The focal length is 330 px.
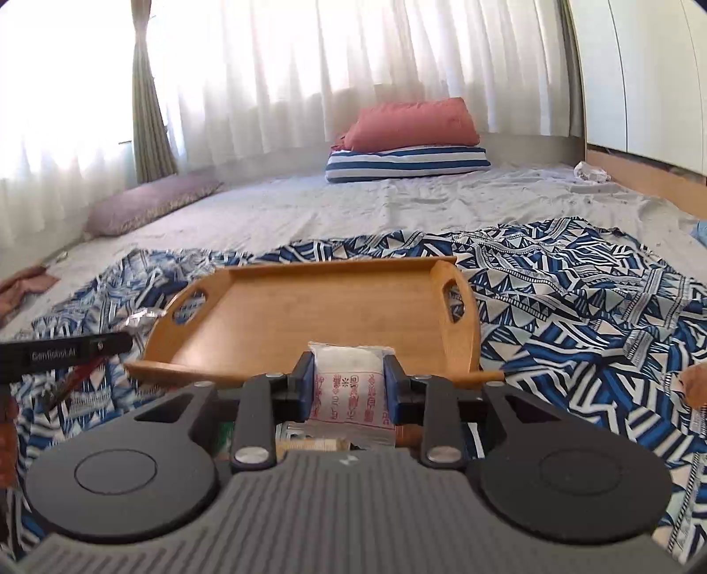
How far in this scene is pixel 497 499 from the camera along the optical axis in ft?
0.14

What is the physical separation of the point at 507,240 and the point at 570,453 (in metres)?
0.55

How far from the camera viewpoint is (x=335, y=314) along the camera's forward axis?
1.278 feet

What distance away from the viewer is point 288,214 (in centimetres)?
88.7

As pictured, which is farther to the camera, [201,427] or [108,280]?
[108,280]

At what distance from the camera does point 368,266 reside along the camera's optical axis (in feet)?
1.57

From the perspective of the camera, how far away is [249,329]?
1.247 ft

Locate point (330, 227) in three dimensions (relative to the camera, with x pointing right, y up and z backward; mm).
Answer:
(-43, 121, -733)

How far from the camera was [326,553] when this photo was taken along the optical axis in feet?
0.11

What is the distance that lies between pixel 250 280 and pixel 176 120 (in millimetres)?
1589

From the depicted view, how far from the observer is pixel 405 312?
0.38 m

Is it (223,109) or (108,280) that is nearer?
(108,280)

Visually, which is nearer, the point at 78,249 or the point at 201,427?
the point at 201,427

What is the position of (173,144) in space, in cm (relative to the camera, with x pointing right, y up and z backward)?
(-100.3, 78.4, -157.1)

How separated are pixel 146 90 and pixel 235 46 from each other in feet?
1.77

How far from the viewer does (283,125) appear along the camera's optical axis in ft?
5.00

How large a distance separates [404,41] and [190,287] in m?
1.52

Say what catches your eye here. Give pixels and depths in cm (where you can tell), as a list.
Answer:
- clear white snack packet [349,380]
- tray [309,308]: 40.7 cm
